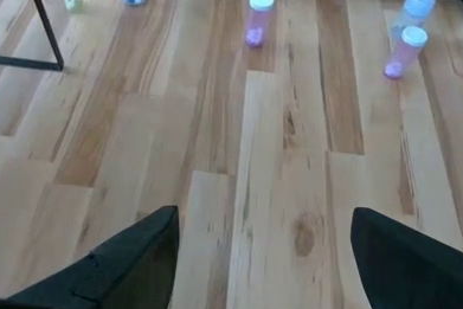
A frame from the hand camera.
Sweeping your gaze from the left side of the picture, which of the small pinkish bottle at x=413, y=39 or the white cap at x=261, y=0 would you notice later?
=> The small pinkish bottle.
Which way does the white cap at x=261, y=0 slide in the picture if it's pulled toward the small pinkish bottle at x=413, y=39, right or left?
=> Right.
